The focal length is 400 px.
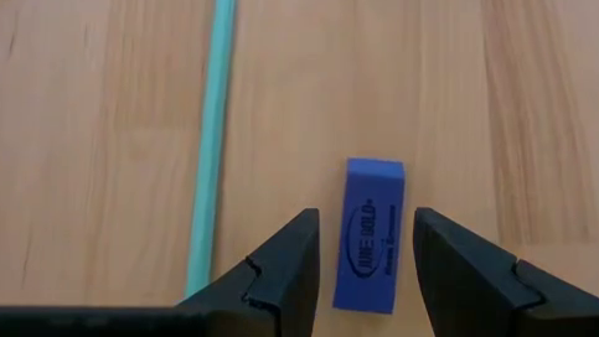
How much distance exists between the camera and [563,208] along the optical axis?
0.470 feet

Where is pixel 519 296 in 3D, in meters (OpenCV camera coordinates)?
(0.034, 0.020, 0.060)

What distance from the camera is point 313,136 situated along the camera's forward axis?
151 mm

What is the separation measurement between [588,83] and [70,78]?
0.664ft

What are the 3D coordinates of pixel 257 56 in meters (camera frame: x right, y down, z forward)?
(-0.016, -0.044, 0.157)

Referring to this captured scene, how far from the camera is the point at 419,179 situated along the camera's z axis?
14.7 centimetres

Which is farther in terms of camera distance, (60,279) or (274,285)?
(60,279)

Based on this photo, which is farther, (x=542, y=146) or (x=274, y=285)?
(x=542, y=146)

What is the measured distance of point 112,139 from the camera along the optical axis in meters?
0.153

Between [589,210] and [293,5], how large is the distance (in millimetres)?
138

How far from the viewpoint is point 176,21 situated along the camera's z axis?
16.0 cm

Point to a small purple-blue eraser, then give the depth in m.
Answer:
(370, 234), 0.135 m

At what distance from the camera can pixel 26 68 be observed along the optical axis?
15.9 centimetres

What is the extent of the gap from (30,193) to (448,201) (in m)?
0.153

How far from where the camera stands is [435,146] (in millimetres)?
149

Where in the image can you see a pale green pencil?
(212, 119)

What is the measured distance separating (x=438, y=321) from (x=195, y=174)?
0.326ft

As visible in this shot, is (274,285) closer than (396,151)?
Yes

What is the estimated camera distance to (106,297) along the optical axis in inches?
5.68
